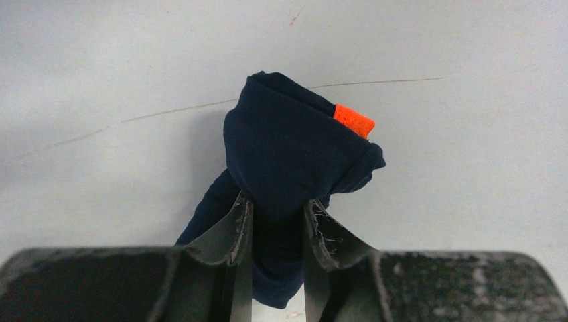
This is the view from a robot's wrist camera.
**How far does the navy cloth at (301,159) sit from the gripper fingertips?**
3.7 centimetres.

